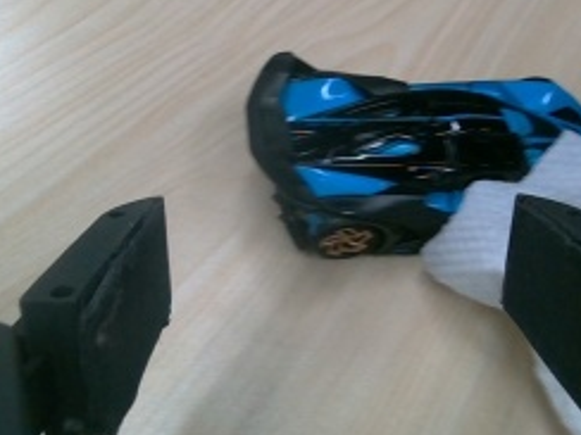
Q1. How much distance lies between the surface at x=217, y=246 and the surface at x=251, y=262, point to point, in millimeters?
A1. The distance is about 13 mm.

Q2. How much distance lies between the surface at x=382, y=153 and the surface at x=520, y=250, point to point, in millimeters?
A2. The distance is about 87 mm.

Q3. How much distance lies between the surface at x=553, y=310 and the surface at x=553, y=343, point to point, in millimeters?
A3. The distance is about 5 mm.

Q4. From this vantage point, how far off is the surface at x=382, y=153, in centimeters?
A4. About 16.7 cm.

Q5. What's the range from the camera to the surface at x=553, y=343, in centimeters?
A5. 7.6 cm.

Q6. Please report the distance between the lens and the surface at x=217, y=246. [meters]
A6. Maybe 0.173 m.

